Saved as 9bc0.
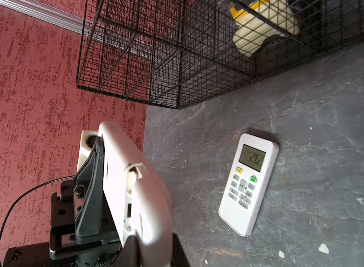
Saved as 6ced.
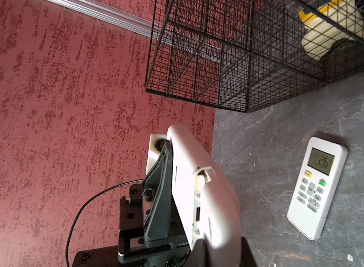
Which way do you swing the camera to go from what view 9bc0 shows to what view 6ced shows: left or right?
left

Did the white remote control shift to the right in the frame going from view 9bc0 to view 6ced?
yes

